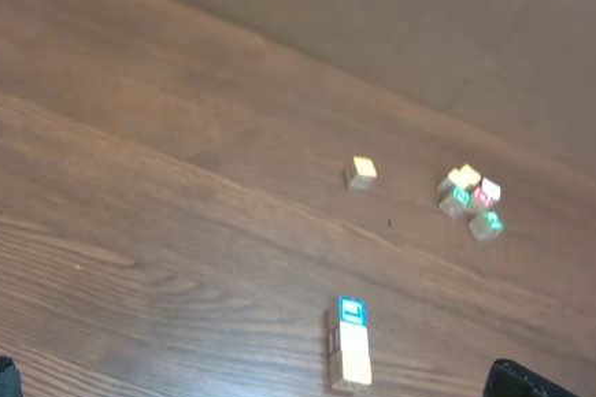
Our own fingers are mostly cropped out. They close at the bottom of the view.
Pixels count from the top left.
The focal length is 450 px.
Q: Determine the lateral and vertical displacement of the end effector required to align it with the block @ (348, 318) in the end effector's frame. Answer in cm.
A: 11.0 cm right, 22.8 cm down
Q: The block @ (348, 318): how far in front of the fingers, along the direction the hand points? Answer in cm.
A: roughly 31.6 cm
